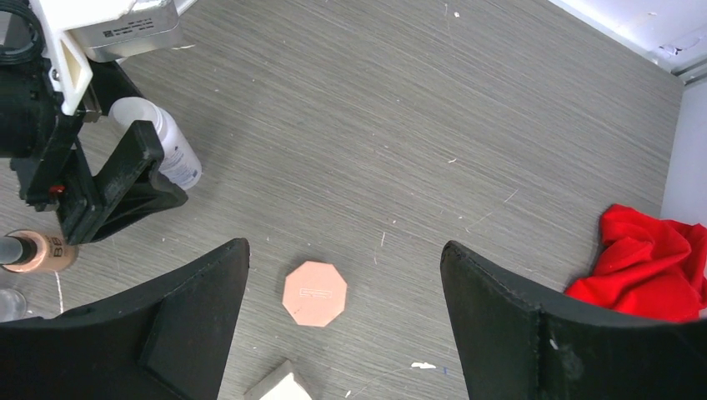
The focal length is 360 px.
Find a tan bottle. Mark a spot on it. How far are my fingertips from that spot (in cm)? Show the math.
Where the fingertips would meet: pixel (341, 248), depth ~ 14.9 cm
Tan bottle: pixel (35, 252), depth ~ 29.2 cm
Forward = object depth - fingertip depth = 29.2 - 14.9 = 14.3 cm
Right of the fingertips ~ -25.4 cm
Down from the fingertips ~ 2.1 cm
Total distance = sqrt(forward**2 + right**2 + down**2) = sqrt(14.3**2 + (-25.4)**2 + 2.1**2) = 29.2 cm
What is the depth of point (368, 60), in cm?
45.2
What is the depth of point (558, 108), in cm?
50.9
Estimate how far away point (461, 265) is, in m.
0.122
